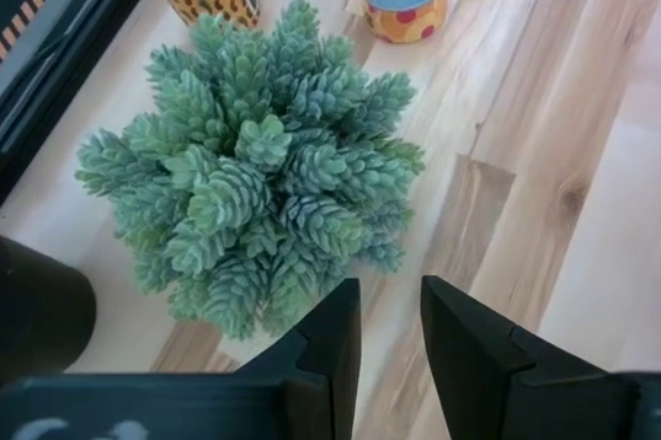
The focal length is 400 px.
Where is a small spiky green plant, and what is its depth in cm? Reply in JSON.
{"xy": [254, 178], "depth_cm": 14.2}
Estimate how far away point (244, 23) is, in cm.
32.3
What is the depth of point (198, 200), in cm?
12.5
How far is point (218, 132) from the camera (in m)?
0.152
